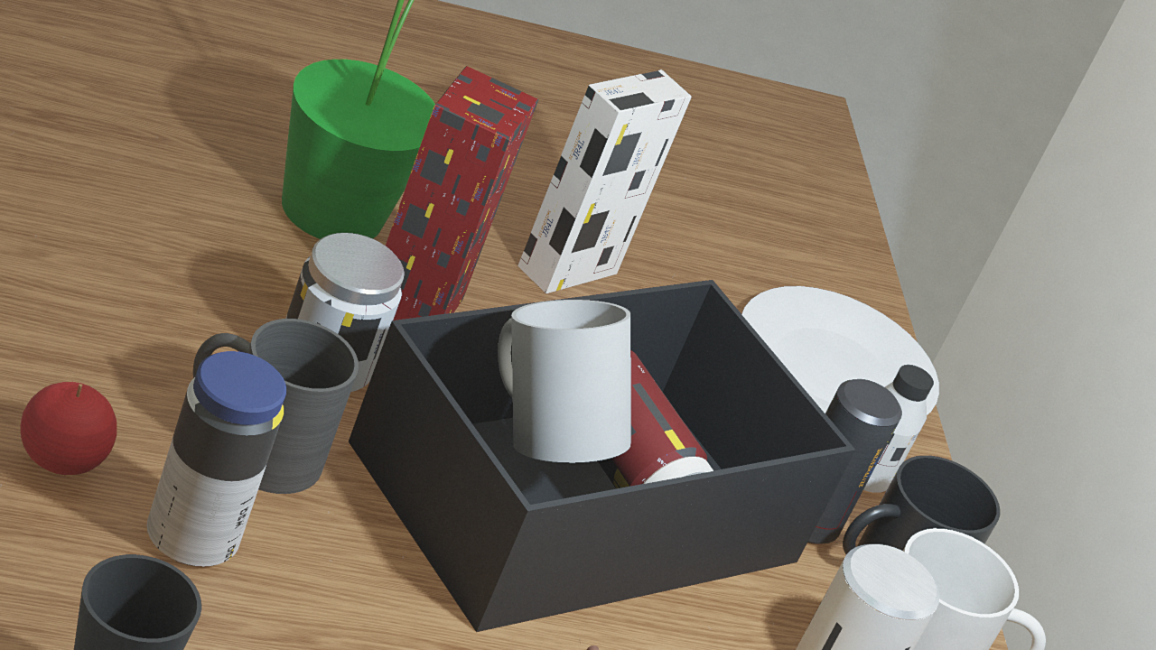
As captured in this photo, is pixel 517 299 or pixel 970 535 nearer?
pixel 970 535

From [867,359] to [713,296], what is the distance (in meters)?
0.252

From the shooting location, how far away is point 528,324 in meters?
1.793

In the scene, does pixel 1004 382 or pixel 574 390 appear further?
pixel 1004 382

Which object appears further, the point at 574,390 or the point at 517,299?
the point at 517,299

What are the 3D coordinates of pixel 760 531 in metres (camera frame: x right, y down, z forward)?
(0.137, 0.155, 1.899)

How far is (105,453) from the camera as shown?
175.9 cm

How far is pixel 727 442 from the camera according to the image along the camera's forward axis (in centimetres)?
200.6

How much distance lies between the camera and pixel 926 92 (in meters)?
3.929

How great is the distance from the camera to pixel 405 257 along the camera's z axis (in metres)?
1.991

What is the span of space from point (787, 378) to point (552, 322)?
20.0 centimetres

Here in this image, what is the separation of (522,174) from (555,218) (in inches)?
6.65

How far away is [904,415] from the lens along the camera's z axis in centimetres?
201.6

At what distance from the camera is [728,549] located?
6.208 feet

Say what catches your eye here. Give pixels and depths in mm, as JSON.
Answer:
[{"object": "mug", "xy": [568, 379], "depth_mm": 1788}]

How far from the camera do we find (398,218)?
1.974m

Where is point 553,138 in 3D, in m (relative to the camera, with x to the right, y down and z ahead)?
(-0.023, -0.171, 2.321)

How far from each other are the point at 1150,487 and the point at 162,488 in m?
0.974
